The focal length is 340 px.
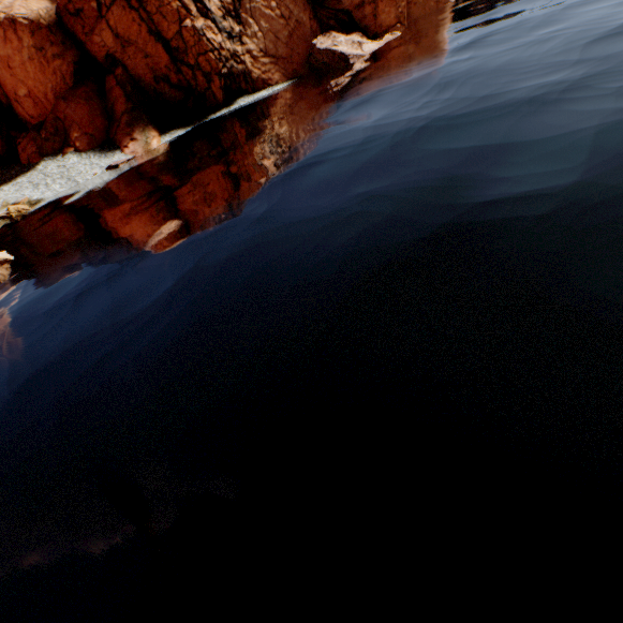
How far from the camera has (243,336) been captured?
9.43 metres

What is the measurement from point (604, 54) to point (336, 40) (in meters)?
29.2

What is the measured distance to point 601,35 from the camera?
1854cm

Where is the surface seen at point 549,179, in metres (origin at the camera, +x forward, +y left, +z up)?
(10.55, -7.12, 3.98)

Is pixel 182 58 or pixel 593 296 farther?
pixel 182 58

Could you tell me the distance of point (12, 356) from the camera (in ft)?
40.3

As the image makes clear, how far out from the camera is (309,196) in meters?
14.8

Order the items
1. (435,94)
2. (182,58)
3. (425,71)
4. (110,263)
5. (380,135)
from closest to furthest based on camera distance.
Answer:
(110,263)
(380,135)
(435,94)
(425,71)
(182,58)

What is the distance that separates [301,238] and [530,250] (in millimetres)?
6961

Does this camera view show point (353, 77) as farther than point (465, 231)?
Yes

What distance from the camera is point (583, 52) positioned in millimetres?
17577

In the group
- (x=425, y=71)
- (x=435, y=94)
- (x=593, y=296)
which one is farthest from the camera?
(x=425, y=71)

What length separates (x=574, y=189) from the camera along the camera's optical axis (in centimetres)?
985

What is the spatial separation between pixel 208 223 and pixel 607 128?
1535 centimetres

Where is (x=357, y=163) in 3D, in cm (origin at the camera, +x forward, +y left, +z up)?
(1583, -207, 682)

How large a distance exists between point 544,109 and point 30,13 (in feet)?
156

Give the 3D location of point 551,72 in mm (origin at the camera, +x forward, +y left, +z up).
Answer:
(16901, -11503, 11536)

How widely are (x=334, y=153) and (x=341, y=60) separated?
84.5 feet

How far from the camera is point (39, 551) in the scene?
6559mm

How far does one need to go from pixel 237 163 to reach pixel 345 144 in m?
7.39

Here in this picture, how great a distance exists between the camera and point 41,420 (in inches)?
365

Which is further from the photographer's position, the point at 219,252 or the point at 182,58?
the point at 182,58

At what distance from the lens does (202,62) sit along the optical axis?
3573 centimetres
